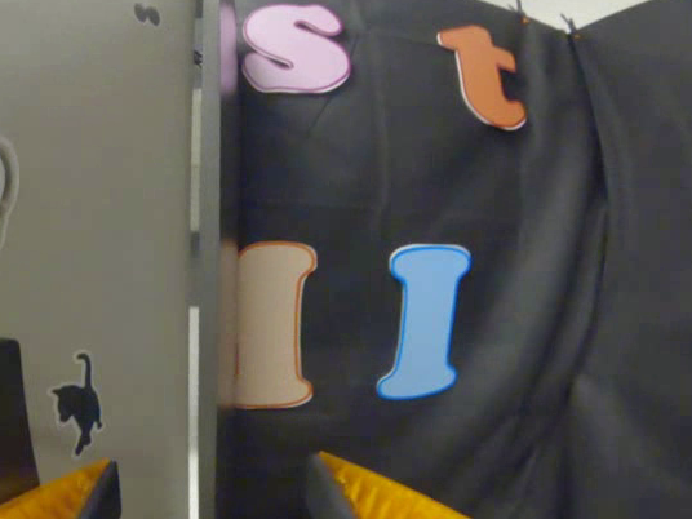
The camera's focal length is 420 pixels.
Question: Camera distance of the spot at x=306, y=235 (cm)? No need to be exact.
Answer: 70 centimetres.

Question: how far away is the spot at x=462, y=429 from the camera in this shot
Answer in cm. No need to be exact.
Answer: 80 centimetres.

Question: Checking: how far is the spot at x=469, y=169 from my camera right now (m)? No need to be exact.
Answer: 0.78 metres.

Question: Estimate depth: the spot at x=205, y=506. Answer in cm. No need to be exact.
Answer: 27 centimetres.

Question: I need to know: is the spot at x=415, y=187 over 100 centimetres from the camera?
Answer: No.

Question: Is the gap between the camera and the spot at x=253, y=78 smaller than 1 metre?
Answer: Yes.

